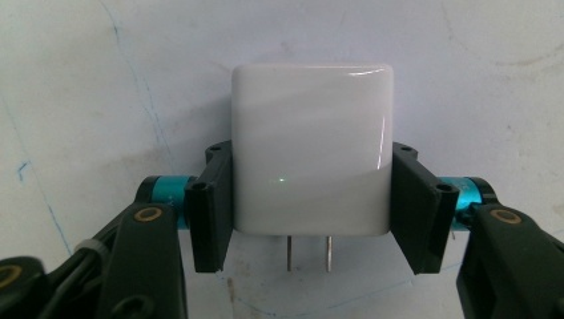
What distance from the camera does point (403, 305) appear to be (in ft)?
0.357

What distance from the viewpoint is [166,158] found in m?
0.110

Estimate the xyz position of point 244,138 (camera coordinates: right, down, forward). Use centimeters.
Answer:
(-1.0, -0.6, 7.9)

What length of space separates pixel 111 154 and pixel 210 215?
2.62 inches

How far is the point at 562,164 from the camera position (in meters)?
0.103

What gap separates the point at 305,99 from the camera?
7.7 cm

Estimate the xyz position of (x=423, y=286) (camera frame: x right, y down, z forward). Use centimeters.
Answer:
(5.3, 4.8, 10.8)

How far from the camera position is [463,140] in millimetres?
104

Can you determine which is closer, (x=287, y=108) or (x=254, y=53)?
(x=287, y=108)

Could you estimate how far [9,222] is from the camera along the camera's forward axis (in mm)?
115

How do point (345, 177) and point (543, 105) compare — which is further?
point (543, 105)

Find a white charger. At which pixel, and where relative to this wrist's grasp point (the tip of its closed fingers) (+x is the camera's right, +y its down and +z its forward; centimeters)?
(310, 150), offset (-0.2, -1.0, -3.5)

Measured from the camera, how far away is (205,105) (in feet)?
0.354

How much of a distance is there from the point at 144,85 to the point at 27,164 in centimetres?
5.7

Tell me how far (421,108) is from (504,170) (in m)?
0.038

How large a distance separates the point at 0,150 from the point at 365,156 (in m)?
0.138

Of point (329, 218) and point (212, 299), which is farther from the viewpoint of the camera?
point (212, 299)

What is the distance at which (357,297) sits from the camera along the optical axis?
109mm
